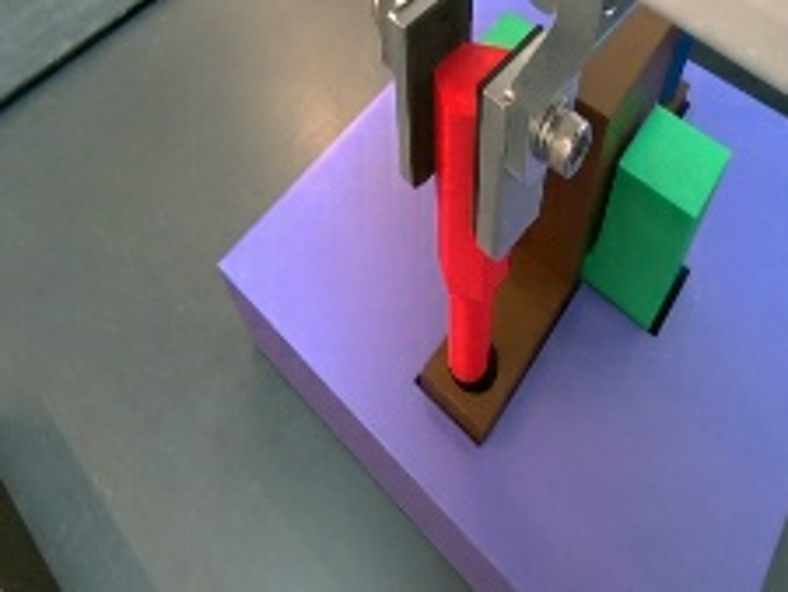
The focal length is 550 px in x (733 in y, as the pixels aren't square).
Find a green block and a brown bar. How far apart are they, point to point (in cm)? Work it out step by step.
Green block: pixel (656, 215), depth ≈ 19.3 cm
Brown bar: pixel (604, 106), depth ≈ 17.0 cm
Gap across the image ≈ 3.4 cm
Depth gap = 19.3 - 17.0 = 2.3 cm
Total distance = √(gap across the image² + depth gap²) = √(3.4² + 2.3²) = 4.1 cm
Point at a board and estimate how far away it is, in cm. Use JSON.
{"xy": [334, 292], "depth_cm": 23.8}
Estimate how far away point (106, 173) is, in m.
0.34
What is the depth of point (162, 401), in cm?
27.7
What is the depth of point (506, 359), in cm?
21.3
